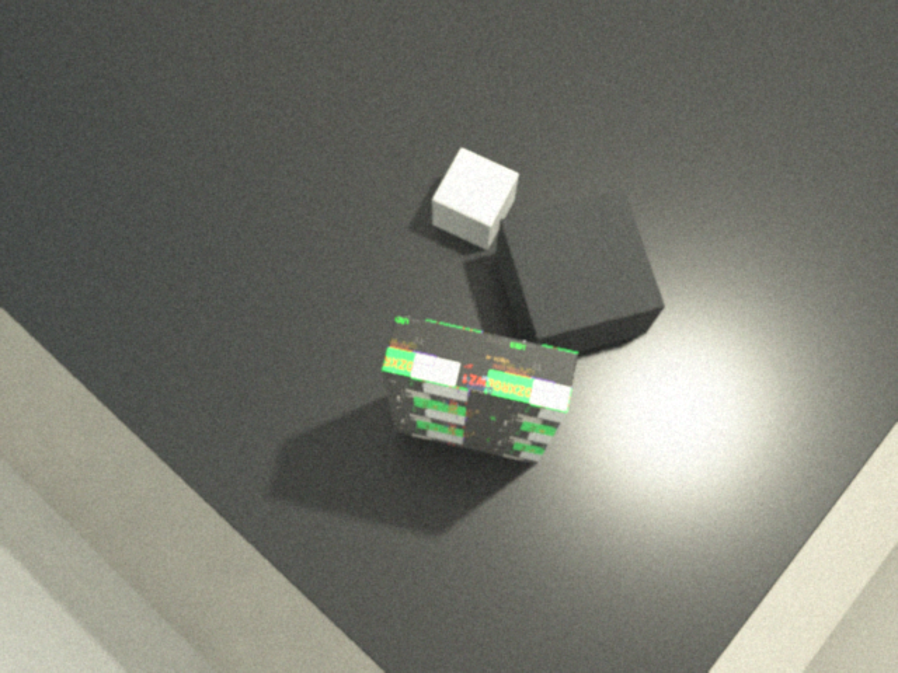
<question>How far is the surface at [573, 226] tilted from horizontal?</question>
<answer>0 degrees.</answer>
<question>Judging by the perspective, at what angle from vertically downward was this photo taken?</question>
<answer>17 degrees.</answer>
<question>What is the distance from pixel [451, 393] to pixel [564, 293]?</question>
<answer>6in.</answer>
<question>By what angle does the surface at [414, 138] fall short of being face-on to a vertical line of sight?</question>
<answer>0 degrees.</answer>
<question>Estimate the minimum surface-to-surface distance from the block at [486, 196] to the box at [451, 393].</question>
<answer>5in.</answer>
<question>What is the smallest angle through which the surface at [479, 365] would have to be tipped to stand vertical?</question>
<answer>90 degrees.</answer>
